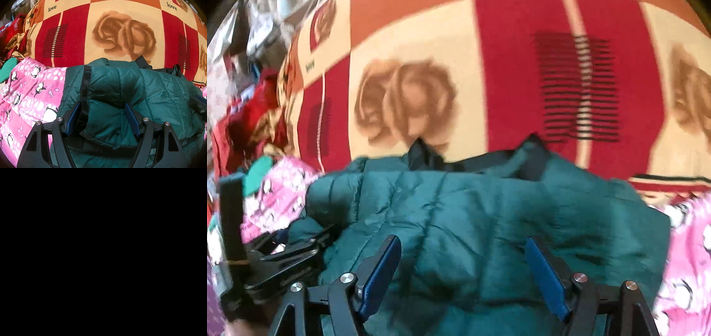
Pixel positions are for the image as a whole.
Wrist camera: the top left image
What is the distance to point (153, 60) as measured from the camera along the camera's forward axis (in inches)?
8.09

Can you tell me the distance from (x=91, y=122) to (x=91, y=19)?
28.3 centimetres

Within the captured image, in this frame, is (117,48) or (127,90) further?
(117,48)

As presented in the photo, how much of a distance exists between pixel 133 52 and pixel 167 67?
137mm

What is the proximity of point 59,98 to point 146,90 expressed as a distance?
17.7 cm

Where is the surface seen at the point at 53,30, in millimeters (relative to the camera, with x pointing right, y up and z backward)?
(-203, 226, -228)

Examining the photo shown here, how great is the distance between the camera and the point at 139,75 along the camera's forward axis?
0.407 ft

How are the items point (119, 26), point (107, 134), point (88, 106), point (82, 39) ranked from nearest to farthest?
point (107, 134)
point (88, 106)
point (119, 26)
point (82, 39)

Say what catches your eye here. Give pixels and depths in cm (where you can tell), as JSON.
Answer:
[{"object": "green jacket", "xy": [129, 88], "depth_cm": 11.4}, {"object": "black zipper strip", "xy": [85, 88], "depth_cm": 10.6}, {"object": "pink penguin blanket", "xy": [26, 93]}, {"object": "red-and-cream rose bedspread", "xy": [124, 37], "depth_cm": 19.8}]

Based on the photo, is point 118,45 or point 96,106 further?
point 118,45

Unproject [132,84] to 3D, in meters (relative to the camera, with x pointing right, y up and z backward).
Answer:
(0.046, 0.001, -0.116)

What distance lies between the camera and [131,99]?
112mm

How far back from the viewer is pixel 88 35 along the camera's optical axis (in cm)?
21.4

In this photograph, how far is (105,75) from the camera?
0.371ft

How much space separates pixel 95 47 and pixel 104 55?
0.039 m

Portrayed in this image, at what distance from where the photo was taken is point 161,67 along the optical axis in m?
0.205

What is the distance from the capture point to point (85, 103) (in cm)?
9.9

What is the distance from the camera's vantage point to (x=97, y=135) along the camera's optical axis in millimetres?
72
